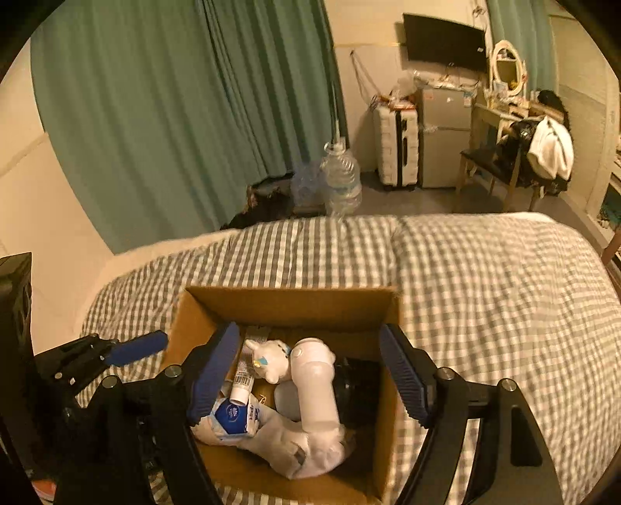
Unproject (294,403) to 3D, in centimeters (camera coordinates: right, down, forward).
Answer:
(-1.7, 15.2, 22.4)

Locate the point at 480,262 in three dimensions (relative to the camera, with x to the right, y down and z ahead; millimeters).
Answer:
(252, 2, 290)

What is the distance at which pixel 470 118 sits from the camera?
1202mm

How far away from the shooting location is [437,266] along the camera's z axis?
0.30 meters

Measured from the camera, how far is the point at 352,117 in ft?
5.60

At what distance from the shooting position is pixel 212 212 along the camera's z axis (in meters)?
1.46

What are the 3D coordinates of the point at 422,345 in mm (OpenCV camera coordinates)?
(133, 100, 249)

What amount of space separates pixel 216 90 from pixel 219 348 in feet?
6.79

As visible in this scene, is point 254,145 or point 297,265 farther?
point 254,145

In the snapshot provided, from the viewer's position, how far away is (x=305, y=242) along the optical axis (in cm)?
38.2

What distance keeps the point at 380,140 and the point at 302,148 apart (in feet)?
2.62

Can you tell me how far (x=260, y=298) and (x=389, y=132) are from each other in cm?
156.0

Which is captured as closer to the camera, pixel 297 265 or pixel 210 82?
pixel 297 265

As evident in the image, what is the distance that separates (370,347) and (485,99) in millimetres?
2103

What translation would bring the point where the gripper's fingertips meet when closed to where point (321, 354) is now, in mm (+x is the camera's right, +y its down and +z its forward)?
(11, 56, 94)

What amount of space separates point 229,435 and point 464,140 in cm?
197.3

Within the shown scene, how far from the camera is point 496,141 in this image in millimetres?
1222

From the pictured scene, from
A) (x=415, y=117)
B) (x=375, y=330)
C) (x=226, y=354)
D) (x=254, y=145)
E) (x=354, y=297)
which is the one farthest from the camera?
(x=254, y=145)

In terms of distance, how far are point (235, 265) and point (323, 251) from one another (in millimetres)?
150

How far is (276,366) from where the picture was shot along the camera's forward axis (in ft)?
0.74

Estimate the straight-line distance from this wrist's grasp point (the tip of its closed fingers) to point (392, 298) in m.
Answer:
0.10

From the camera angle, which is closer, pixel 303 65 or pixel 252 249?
pixel 252 249

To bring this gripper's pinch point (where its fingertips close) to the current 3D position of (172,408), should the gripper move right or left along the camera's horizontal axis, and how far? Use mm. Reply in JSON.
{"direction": "left", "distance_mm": 45}

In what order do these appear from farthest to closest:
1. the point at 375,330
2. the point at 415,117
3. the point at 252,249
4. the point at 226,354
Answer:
1. the point at 415,117
2. the point at 252,249
3. the point at 375,330
4. the point at 226,354

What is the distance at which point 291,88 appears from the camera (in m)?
1.58

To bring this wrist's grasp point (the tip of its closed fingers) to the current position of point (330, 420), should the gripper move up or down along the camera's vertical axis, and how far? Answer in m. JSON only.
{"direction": "down", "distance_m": 0.095}

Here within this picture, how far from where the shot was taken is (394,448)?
12.2 centimetres
